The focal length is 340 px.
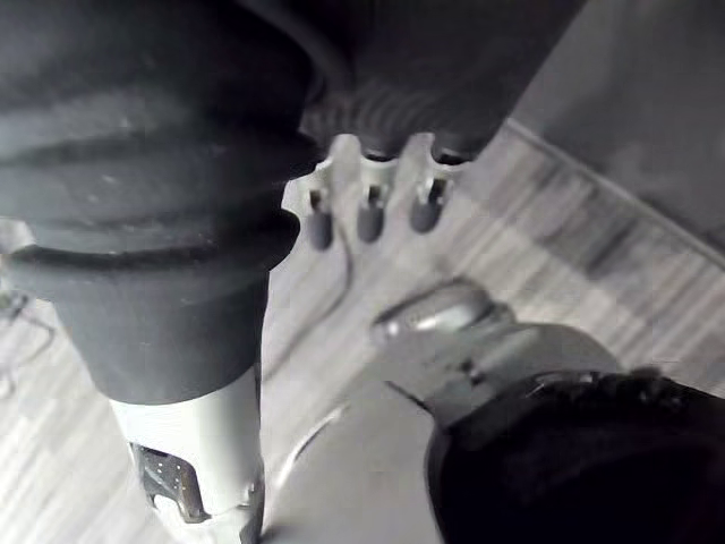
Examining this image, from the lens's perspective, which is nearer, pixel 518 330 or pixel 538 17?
pixel 538 17

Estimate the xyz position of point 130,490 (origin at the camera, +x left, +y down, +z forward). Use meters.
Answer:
(0.409, 0.373, 0.618)

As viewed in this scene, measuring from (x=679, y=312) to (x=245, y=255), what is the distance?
0.580 meters

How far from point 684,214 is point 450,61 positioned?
0.562 m

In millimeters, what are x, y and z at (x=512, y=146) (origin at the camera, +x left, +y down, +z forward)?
(-235, -207, 510)

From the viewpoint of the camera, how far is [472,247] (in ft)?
1.648

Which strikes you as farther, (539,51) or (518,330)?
(518,330)

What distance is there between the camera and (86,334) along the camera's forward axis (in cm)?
5.7

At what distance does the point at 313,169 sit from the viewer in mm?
65

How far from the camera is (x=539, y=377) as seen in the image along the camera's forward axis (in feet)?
0.446

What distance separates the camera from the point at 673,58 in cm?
25.2

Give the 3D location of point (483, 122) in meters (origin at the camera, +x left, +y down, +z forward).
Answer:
(-0.035, -0.045, 0.094)

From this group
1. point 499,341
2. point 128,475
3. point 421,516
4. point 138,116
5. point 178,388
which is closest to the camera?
point 138,116

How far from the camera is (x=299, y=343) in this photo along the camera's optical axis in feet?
1.805

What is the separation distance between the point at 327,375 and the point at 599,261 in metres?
0.420

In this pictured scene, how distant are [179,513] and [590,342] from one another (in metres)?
0.194

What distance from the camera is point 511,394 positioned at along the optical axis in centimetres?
13.0

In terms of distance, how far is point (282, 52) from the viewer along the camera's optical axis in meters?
0.049

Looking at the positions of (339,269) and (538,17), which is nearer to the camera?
(538,17)

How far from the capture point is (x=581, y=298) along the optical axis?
46.4 centimetres

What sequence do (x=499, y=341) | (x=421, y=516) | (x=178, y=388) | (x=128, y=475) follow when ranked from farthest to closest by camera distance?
(x=128, y=475) → (x=499, y=341) → (x=421, y=516) → (x=178, y=388)

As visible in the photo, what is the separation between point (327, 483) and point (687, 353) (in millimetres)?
537

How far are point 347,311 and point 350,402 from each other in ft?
1.261
